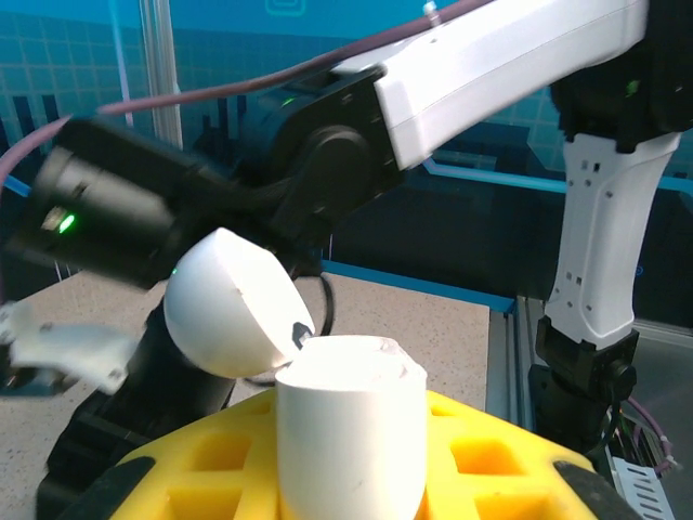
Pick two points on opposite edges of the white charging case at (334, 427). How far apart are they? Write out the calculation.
Actual span ≈ 1.9 cm
Edges: (277, 427), (426, 427)
Apparent span = 426 − 277 = 149 px
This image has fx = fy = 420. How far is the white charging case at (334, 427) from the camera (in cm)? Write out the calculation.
Depth = focal length × actual span / apparent span = 420 × 1.9 / 149 = 5.4 cm
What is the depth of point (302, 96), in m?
0.196
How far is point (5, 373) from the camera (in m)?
0.205
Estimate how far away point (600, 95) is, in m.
0.293
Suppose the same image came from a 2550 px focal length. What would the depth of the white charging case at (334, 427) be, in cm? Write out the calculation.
Depth = focal length × actual span / apparent span = 2550 × 1.9 / 149 = 32.5 cm
